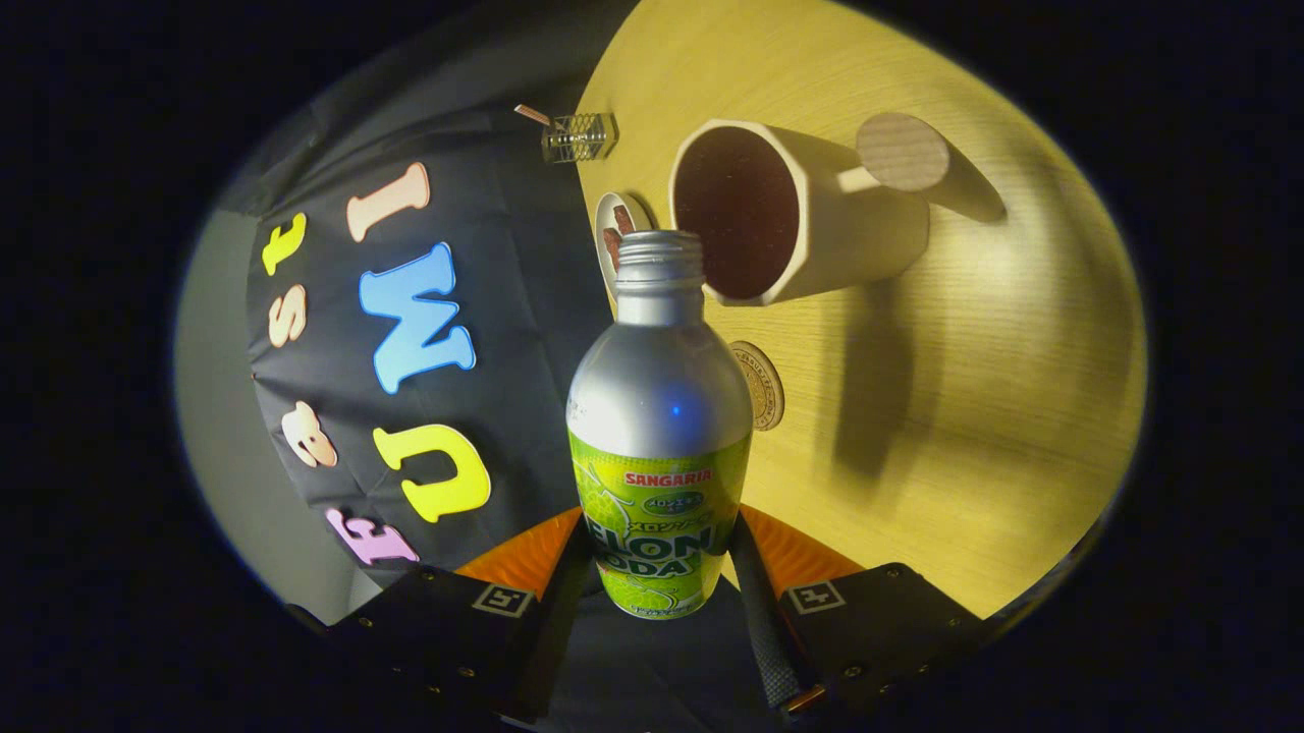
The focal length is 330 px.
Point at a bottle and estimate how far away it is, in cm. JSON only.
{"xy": [660, 448], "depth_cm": 8.6}
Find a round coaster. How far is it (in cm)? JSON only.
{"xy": [762, 385], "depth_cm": 29.8}
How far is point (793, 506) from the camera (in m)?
0.31
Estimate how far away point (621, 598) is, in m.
0.12
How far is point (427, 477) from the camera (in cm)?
66.1
